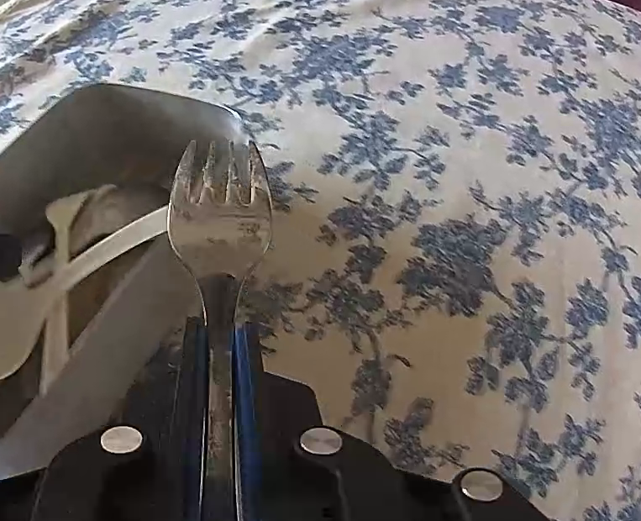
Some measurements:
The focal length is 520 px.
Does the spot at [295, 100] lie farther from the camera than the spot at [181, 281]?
yes
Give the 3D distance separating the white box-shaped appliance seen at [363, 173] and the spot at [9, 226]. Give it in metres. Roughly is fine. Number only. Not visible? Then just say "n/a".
n/a
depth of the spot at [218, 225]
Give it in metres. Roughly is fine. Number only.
0.13
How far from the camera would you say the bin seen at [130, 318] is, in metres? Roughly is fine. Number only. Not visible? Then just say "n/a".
0.19
